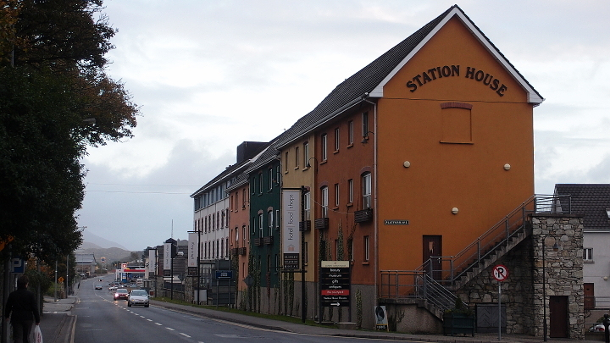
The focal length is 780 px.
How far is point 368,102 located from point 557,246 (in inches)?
387

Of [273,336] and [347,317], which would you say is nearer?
[273,336]

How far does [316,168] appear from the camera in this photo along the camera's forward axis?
42.2 meters

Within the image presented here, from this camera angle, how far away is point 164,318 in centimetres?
4294

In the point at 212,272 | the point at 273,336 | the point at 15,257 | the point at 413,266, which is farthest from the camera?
the point at 212,272

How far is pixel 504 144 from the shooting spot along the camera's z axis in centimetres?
3431

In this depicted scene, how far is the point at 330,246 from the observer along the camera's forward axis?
130 ft

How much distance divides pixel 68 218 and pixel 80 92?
41.5 ft

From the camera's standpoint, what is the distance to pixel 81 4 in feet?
86.8

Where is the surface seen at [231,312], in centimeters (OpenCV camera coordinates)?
(-486, 938, 5181)

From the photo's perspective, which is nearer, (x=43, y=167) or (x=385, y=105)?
(x=43, y=167)

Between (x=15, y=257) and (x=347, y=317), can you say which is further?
(x=347, y=317)

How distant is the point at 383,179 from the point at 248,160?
121 ft

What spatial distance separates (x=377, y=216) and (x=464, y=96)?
657cm

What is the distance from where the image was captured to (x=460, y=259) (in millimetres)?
32906

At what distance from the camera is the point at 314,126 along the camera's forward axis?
40.6 metres

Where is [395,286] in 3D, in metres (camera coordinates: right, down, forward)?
(3.71, 4.74, 32.16)

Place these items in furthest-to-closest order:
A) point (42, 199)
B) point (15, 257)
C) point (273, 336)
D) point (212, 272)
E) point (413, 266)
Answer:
point (212, 272) → point (413, 266) → point (273, 336) → point (15, 257) → point (42, 199)

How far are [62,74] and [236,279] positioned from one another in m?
40.7

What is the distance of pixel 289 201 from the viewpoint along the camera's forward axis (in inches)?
1663

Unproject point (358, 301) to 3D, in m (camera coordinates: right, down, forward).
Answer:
(2.37, 5.70, 34.34)

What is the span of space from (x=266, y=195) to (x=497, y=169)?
23.2 m

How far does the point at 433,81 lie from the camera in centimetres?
3378
